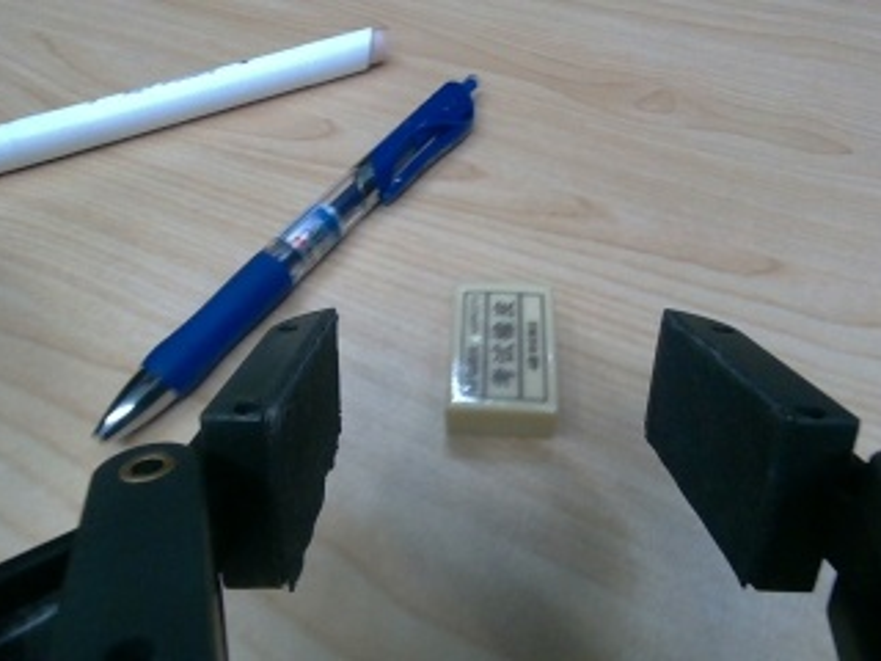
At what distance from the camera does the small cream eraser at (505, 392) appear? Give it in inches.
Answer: 4.7 in, roughly.
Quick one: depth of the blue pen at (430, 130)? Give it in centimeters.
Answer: 17.4 cm, roughly.
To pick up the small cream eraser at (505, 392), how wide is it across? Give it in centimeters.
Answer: Around 2.1 cm, I'd say.
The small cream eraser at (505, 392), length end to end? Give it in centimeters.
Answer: Roughly 3.3 cm at its longest.
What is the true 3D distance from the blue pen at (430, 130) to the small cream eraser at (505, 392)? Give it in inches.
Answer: approx 3.6 in
